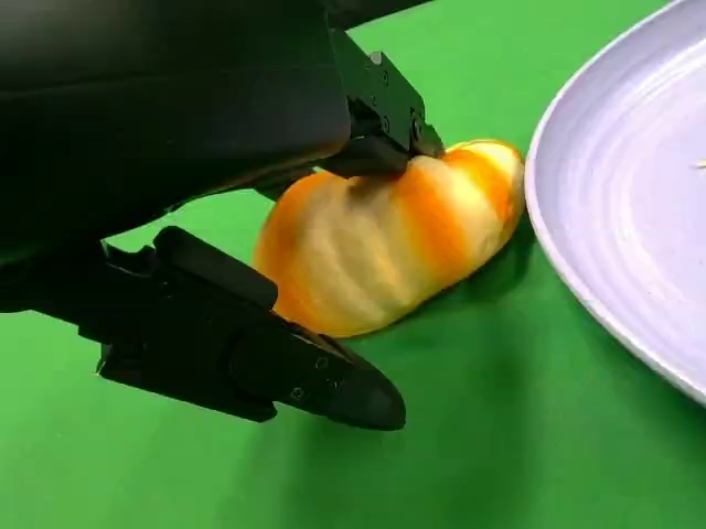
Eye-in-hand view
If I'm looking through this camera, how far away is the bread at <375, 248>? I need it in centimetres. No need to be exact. 14 cm
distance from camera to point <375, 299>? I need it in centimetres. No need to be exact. 14 cm
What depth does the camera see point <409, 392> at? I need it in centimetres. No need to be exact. 13 cm
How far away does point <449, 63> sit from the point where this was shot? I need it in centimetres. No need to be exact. 29 cm
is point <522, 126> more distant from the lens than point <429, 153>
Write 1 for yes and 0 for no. 1
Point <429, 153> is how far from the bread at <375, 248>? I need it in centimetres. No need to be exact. 4 cm
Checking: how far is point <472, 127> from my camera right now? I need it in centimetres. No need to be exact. 22 cm
